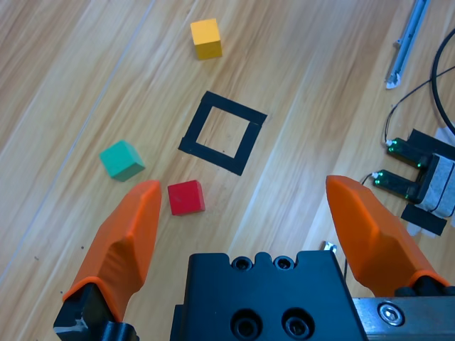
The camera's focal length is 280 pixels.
please estimate depth for the teal-green cube at [122, 158]
[A] 38.1 cm
[B] 98.7 cm
[C] 61.3 cm
[A] 38.1 cm
is the yellow cube at [206, 38] thinner than 9 cm across
[A] No
[B] Yes
[B] Yes
Does the black tape rectangle at [222, 131] have a width larger than 20 cm?
[A] No
[B] Yes
[A] No
Find the true width of the red cube at [185, 196].
[A] 4.5 cm
[B] 2.7 cm
[A] 4.5 cm
